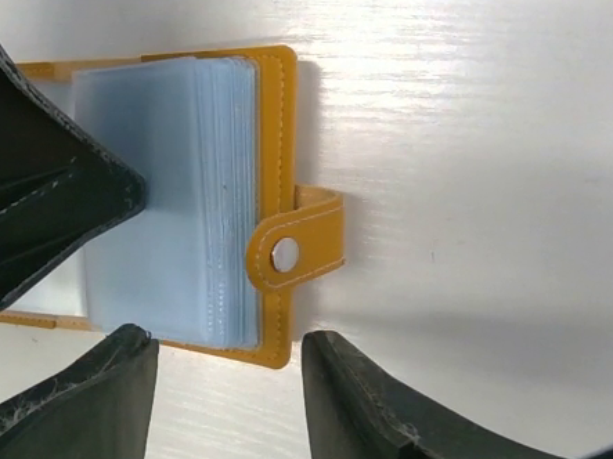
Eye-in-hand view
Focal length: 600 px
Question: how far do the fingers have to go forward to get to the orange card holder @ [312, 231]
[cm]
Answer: 3.8

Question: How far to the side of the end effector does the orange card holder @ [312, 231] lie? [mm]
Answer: right: 25

